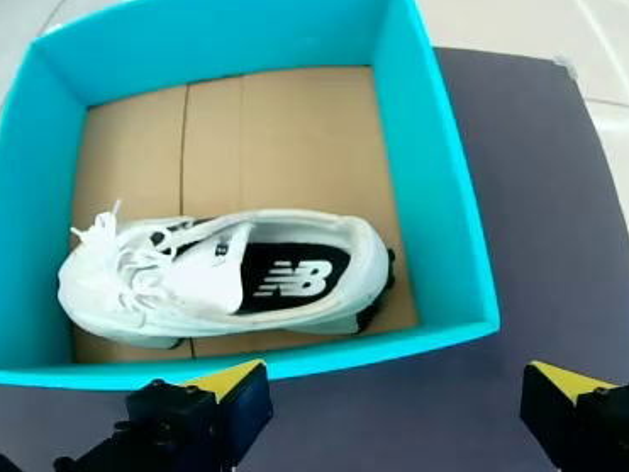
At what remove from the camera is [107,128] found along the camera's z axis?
35.4 cm

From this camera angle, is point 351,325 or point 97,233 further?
point 351,325

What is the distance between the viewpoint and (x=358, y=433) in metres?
0.287

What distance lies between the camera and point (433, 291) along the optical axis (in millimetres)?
262

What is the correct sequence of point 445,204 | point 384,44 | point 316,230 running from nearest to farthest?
point 445,204
point 316,230
point 384,44

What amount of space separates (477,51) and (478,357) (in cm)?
38.3

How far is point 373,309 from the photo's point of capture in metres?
0.308

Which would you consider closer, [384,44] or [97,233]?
[97,233]

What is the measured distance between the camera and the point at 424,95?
23.2 centimetres

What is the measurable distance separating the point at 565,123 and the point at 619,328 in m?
0.282

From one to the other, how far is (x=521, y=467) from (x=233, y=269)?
0.343m

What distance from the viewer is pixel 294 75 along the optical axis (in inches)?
14.43

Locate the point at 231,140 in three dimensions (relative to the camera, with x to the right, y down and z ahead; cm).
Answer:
(-8.8, -9.6, 35.0)

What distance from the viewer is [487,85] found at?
14.98 inches

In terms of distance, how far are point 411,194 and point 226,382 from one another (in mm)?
234

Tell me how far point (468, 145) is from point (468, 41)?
4.391 ft

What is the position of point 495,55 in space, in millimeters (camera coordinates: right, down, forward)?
(233, -251, 395)

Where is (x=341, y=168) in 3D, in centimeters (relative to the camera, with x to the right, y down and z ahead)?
(2.5, -6.5, 34.3)

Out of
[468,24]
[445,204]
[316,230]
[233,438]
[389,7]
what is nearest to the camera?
[233,438]

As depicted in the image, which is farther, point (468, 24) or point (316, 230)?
point (468, 24)

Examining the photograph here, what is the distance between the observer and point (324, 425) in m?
0.289

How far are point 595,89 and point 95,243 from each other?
2068mm

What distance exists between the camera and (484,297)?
0.181m
